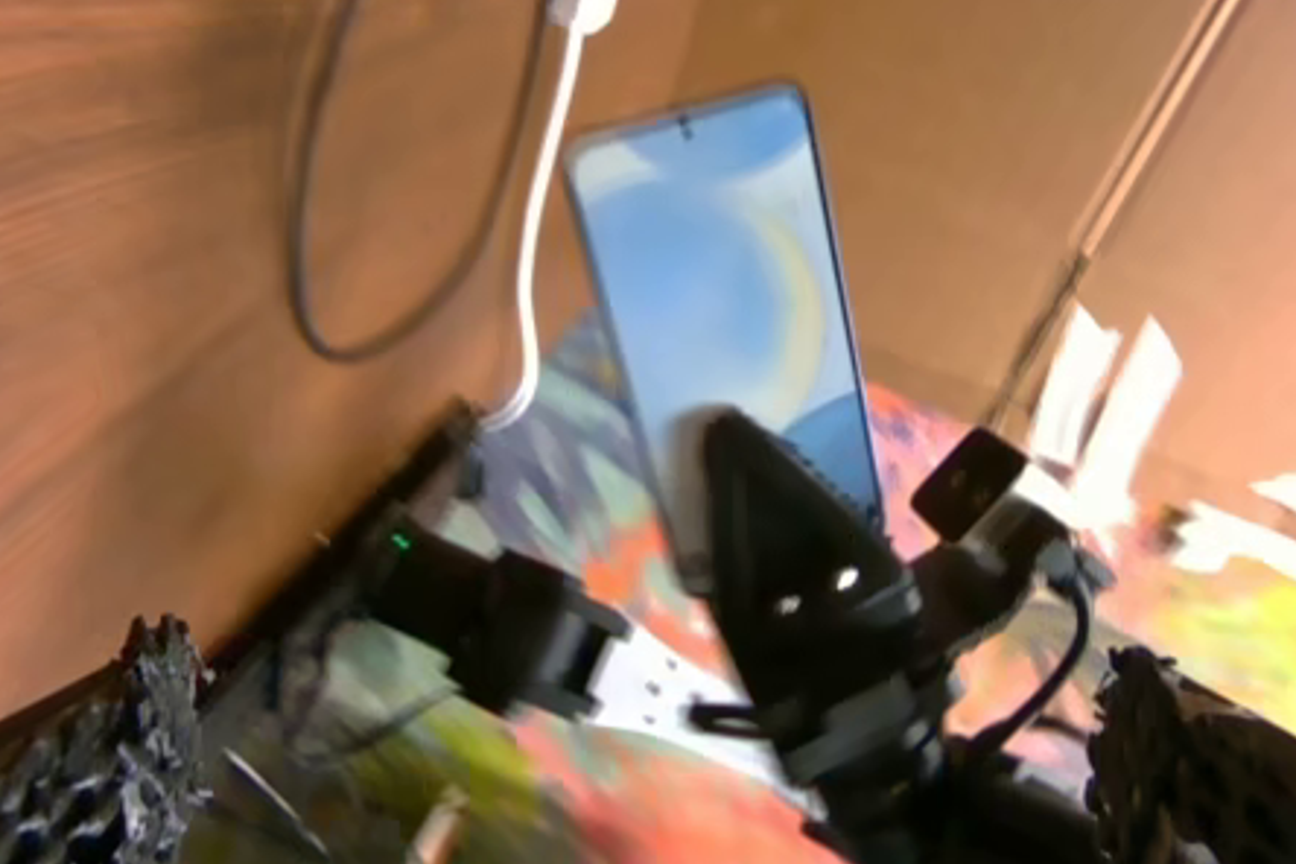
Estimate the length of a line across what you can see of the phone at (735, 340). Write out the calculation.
Actual size: about 7.3 cm
Edge pixels: (624, 370), (847, 312)
Apparent size = sqrt((847 - 624)^2 + (370 - 312)^2) = 230 px
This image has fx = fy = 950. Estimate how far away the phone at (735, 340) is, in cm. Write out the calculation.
Depth = focal length * actual size / apparent size = 950 * 7.3 / 230 = 30.2 cm
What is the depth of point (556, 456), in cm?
122.6
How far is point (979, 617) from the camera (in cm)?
31.0
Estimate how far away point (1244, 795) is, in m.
0.073
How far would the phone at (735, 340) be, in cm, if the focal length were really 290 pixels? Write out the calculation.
Depth = focal length * actual size / apparent size = 290 * 7.3 / 230 = 9.2 cm
